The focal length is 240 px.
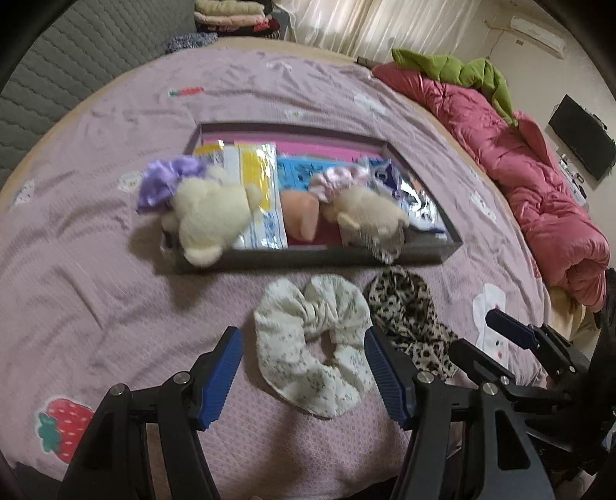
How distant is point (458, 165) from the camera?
445 millimetres

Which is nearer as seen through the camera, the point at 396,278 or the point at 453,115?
the point at 396,278

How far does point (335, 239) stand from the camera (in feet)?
0.708

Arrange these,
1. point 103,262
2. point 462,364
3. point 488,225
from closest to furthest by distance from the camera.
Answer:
point 462,364 < point 103,262 < point 488,225

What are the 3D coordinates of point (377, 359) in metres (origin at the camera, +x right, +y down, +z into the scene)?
(0.032, 0.041, 0.098)

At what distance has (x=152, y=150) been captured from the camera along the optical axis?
0.233 metres

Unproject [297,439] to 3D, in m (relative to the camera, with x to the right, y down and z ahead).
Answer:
(-0.006, 0.120, 0.134)

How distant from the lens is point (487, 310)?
232 millimetres

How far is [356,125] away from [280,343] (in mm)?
409

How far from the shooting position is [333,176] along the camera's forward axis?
0.201 m

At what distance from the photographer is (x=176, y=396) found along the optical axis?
62 mm

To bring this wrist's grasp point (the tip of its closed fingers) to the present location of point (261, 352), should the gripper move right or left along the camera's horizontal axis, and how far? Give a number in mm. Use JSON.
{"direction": "left", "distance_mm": 27}

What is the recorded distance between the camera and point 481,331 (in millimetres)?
217

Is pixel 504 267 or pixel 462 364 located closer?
pixel 462 364

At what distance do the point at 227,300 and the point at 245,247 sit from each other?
0.042 metres

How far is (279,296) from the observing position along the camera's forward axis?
153mm

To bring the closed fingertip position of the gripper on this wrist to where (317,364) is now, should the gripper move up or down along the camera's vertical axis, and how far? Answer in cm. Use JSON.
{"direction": "down", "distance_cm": 2.7}

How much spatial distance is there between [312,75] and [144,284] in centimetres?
68.4

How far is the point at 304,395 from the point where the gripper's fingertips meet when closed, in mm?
52

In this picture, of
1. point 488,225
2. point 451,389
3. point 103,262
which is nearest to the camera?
point 451,389

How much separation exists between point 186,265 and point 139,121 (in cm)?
31.6

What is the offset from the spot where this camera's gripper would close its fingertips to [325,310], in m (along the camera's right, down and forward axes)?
(0.014, -0.006, 0.034)

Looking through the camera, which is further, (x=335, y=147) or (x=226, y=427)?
(x=335, y=147)

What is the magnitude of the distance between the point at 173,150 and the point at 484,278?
459mm

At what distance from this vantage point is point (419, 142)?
44.3 cm

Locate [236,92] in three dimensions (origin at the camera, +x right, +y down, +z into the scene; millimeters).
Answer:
(-136, -348, 354)
